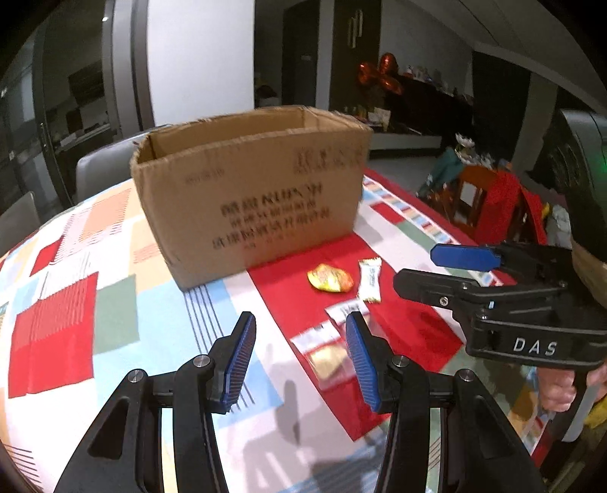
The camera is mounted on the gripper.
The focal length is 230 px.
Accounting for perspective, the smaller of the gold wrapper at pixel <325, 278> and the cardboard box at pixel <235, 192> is the gold wrapper.
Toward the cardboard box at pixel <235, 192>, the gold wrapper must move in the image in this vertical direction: up.
